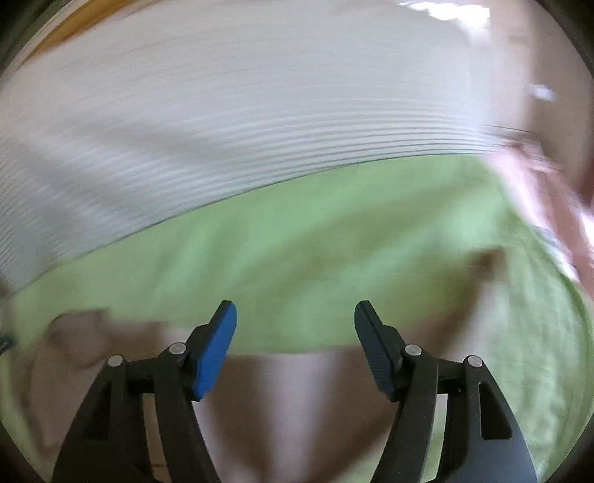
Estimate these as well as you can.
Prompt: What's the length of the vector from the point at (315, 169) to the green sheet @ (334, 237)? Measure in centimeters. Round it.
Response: 10cm.

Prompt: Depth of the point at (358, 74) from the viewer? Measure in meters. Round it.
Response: 0.19m.

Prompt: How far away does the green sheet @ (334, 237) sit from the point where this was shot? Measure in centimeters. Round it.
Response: 22cm.

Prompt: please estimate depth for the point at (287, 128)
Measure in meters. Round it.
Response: 0.22m.

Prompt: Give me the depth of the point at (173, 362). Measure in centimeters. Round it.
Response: 6cm.

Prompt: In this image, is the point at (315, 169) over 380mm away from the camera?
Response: Nope.

